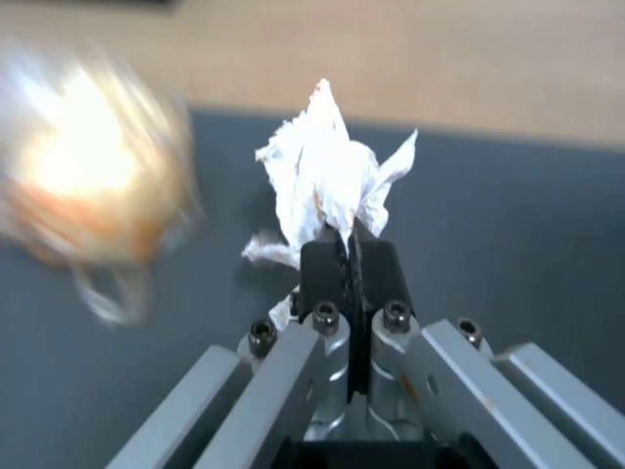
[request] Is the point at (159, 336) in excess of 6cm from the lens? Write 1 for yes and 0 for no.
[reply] 1
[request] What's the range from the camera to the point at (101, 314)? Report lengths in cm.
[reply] I'd estimate 12.8cm.
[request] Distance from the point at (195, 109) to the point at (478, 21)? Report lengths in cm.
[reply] About 28.3cm, straight-line.
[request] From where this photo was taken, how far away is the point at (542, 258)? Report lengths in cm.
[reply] It's 15.3cm away.
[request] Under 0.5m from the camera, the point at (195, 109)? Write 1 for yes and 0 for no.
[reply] 1
